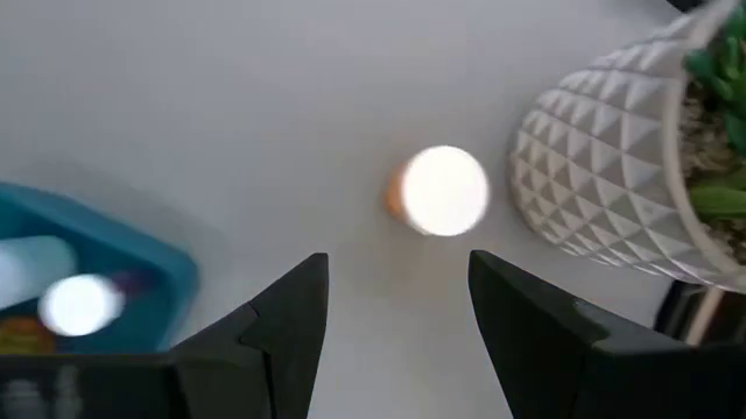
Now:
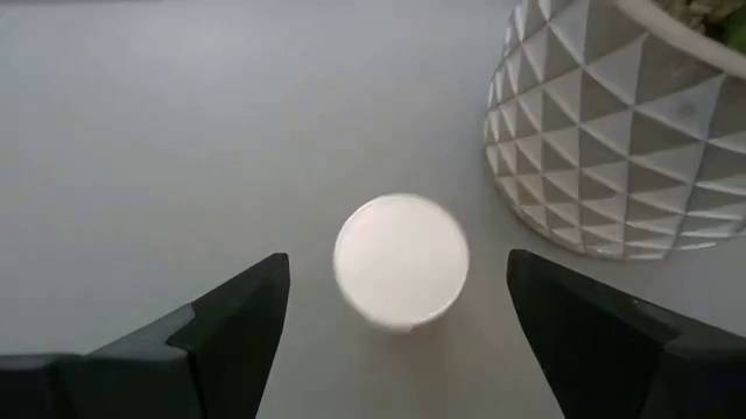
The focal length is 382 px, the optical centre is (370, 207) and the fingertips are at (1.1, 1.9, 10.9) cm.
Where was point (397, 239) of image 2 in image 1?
[448, 179]
